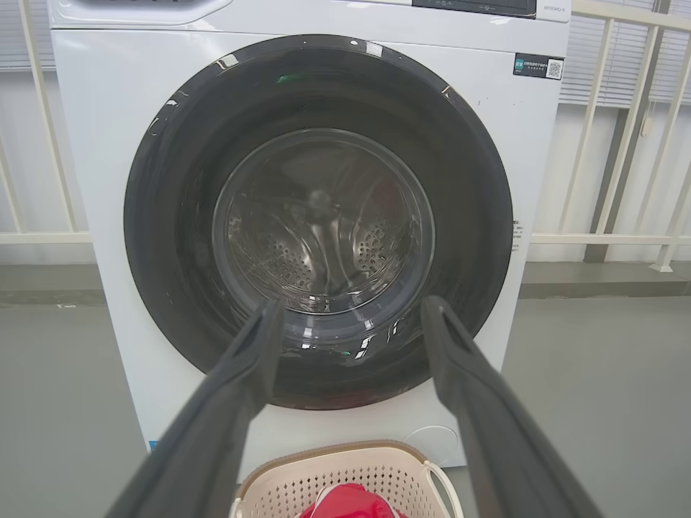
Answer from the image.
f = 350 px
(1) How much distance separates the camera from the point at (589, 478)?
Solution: roughly 0.628 metres
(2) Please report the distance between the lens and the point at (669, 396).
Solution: roughly 0.848 metres
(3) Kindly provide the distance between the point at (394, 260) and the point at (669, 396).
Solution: roughly 0.890 metres
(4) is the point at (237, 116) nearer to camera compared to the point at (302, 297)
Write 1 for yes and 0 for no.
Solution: 1
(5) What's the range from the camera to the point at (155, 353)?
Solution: roughly 0.495 metres
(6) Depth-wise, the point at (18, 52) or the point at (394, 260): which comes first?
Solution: the point at (394, 260)
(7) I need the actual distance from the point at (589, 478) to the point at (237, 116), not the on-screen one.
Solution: roughly 0.833 metres
